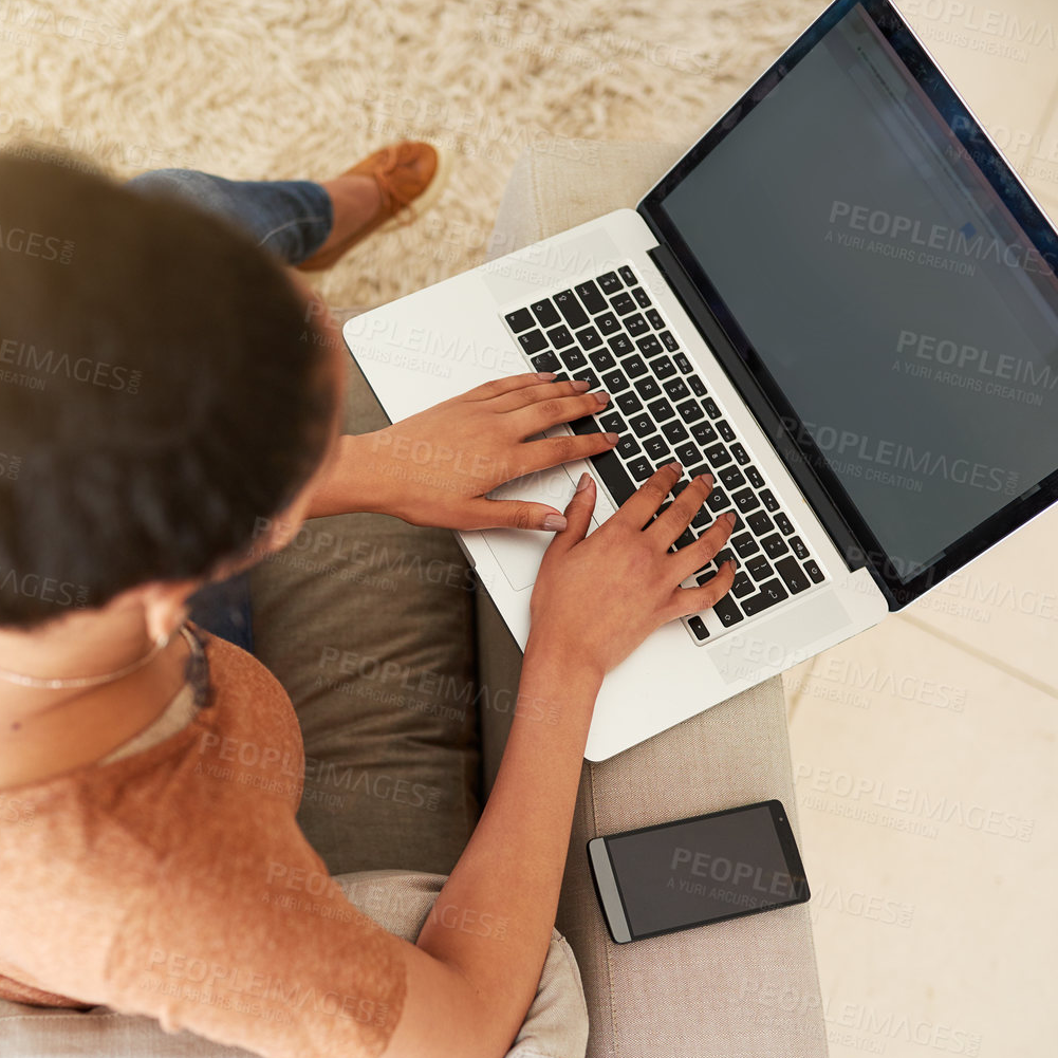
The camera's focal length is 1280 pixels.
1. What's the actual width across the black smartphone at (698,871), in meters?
0.074 m
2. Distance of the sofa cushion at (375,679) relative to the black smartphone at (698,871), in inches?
11.6 in
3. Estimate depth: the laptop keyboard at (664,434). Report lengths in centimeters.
95.5 cm
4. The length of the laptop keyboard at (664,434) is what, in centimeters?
28.4 cm
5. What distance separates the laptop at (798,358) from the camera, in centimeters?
91.3 cm
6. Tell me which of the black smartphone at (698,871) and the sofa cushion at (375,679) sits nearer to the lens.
the black smartphone
